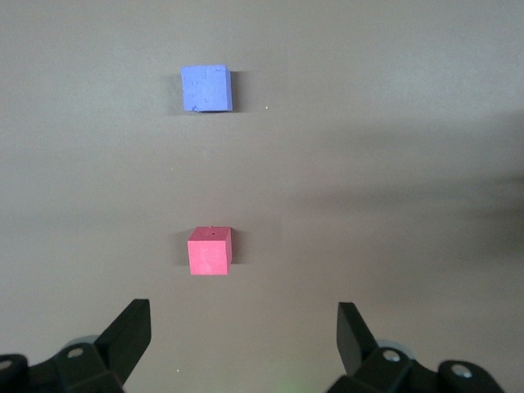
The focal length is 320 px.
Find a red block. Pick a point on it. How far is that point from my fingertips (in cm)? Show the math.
Where the fingertips would meet: at (244, 319), depth ≈ 16.4 cm
Red block: at (210, 251), depth ≈ 49.5 cm
Forward = object depth - fingertip depth = 49.5 - 16.4 = 33.1 cm
Right of the fingertips ≈ -7.3 cm
Down from the fingertips ≈ 1.8 cm
Total distance = √(forward² + right² + down²) = √(33.1² + (-7.3)² + 1.8²) = 33.9 cm
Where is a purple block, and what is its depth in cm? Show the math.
Position in the image: (206, 89)
Opposite edges: (182, 89), (231, 87)
Size in the image = √((231 - 182)² + (89 - 87)²) = 49 px
Physical size ≈ 6.6 cm
Distance = focal length · physical size / size in the image = 320 · 6.6 / 49 = 43.1 cm
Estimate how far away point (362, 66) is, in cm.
47.4
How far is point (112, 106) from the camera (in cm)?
49.5
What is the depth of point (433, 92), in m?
0.481
